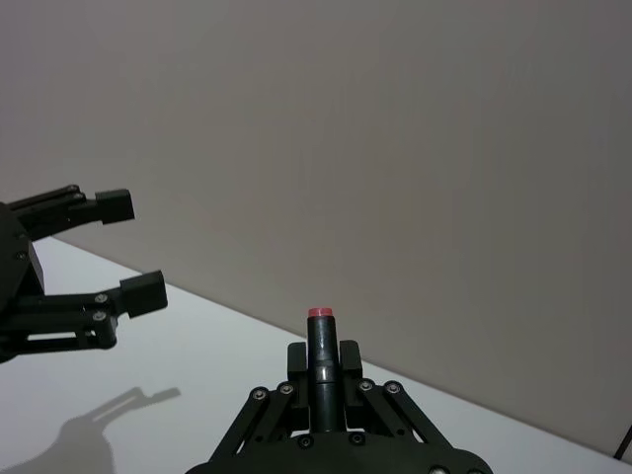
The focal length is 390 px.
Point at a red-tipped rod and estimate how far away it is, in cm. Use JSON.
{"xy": [323, 365], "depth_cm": 15.3}
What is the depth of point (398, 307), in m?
0.36
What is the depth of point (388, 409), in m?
0.13
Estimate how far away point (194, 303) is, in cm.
45.0
